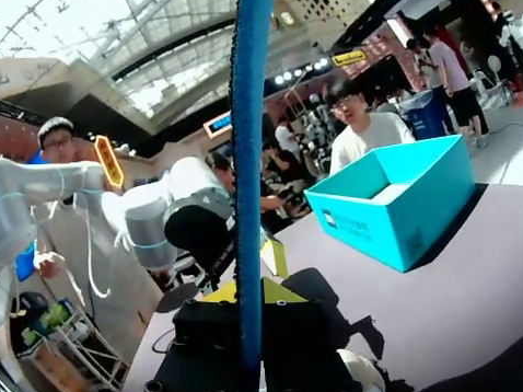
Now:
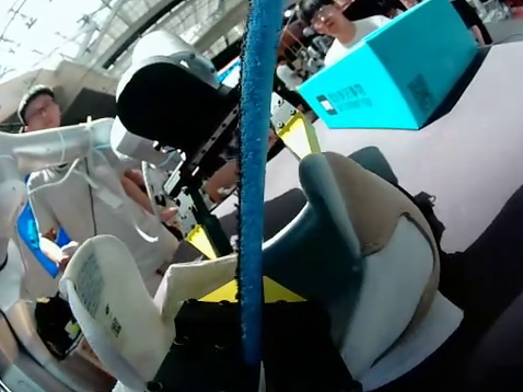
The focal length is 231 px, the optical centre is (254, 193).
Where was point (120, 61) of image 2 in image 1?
[130, 78]
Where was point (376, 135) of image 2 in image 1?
[366, 262]
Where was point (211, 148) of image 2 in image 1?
moved
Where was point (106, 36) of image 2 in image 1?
[124, 48]
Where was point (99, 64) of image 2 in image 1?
[110, 74]
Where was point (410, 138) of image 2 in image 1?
[395, 279]
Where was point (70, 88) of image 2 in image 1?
[78, 90]
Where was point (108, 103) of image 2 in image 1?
[109, 118]
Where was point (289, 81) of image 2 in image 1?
[285, 142]
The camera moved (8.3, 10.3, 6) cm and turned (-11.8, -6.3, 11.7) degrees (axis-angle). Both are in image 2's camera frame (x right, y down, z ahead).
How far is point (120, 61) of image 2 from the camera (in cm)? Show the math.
In image 1: (130, 78)
Lens distortion: too large to triangulate
Depth ≈ 442.6 cm
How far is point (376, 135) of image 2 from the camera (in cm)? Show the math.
In image 1: (366, 262)
Lens distortion: too large to triangulate
Depth ≈ 34.7 cm
